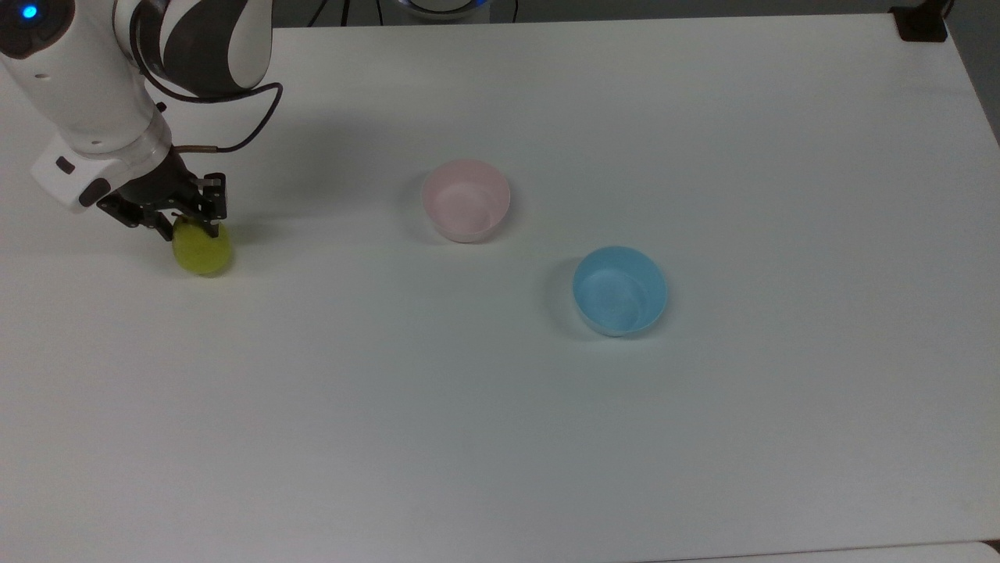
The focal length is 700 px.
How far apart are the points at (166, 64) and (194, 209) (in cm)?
22.5
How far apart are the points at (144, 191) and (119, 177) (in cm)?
4.9
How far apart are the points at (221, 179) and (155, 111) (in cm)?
12.8
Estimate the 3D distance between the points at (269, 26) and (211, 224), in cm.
29.9
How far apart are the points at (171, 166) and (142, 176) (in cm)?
3.1
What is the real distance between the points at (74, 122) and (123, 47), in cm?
8.0
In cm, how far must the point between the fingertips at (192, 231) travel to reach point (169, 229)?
2.7
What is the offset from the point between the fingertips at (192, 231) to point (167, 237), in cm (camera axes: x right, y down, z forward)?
-2.4, 0.9, -1.4
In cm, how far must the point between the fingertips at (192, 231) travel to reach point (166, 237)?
3.0
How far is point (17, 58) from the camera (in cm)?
54.1
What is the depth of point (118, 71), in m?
0.60
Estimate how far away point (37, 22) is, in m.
0.54
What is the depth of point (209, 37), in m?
0.59
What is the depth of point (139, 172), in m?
0.68
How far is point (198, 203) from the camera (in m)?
0.81
